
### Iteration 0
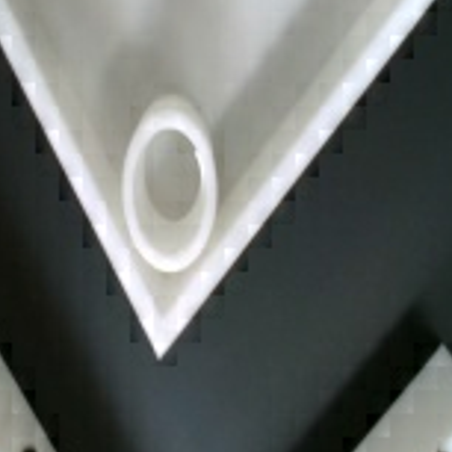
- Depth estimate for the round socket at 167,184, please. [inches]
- 7.3 in.

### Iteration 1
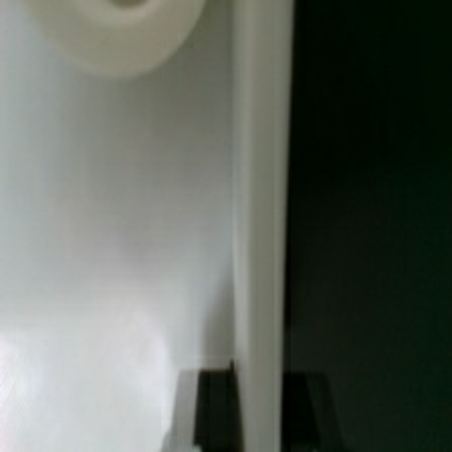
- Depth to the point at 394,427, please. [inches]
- 4.5 in.

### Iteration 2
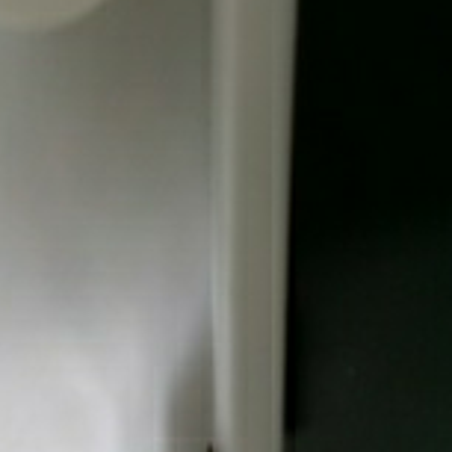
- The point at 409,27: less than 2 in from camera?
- No.
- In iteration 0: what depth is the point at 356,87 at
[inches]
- 6.2 in.
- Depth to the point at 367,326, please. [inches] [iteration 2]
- 3.7 in.
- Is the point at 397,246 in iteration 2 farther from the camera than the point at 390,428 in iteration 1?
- No.
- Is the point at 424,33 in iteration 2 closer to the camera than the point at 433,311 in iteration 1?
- Yes.
